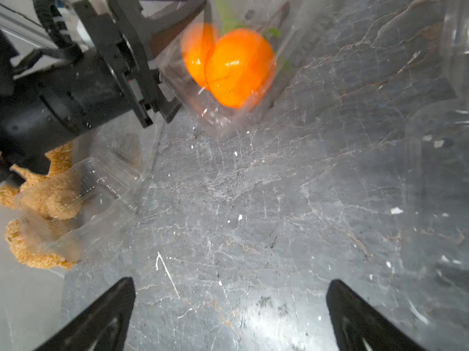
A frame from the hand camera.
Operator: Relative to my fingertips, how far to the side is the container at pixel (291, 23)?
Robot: right by 5.8 cm
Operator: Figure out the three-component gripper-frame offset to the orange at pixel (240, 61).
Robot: right by 0.4 cm, up by 9.4 cm, forward by 11.7 cm
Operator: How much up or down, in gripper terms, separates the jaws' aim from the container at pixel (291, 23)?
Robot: up by 12.8 cm
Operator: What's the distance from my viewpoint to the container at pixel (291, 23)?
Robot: approximately 20.1 cm
